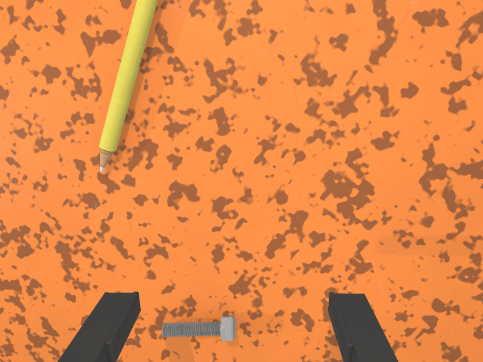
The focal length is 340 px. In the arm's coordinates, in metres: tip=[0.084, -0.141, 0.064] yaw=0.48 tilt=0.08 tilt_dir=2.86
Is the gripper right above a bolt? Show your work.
Bolt: pixel (202, 328)
Where the gripper would land: (243, 250)
Error right in the picture ≈ -0.023 m
Error up in the picture ≈ -0.044 m
Picture right, in the arm's axes = (cos(yaw), sin(yaw)) = (cos(0.48), sin(0.48)) = (0.887, 0.462)
Picture up, in the arm's axes = (-sin(yaw), cos(yaw)) = (-0.462, 0.887)
Move = error right × picture right + error up × picture up = -0.023 × (0.887, 0.462) + (-0.044) × (-0.462, 0.887) = (0.000, -0.050) m
New position = tip + move = (0.084, -0.141) + (0.000, -0.050) = (0.084, -0.191) m
Distance to move = √(0.000² + (-0.050)²) = 0.050 m
Lined up (within 0.02 m)? 0.050 ≥ 0.02, so no
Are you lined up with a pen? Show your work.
Pen: pixel (126, 78)
Where the gripper would land: (243, 250)
Error right in the picture ≈ -0.054 m
Error up in the picture ≈ 0.093 m
Picture right, in the arm's axes = (cos(yaw), sin(yaw)) = (cos(0.48), sin(0.48)) = (0.887, 0.462)
Picture up, in the arm's axes = (-sin(yaw), cos(yaw)) = (-0.462, 0.887)
Move = error right × picture right + error up × picture up = -0.054 × (0.887, 0.462) + 0.093 × (-0.462, 0.887) = (-0.091, 0.058) m
New position = tip + move = (0.084, -0.141) + (-0.091, 0.058) = (-0.007, -0.083) m
Distance to move = √((-0.091)² + 0.058²) = 0.108 m
Lined up (within 0.02 m)? 0.108 ≥ 0.02, so no
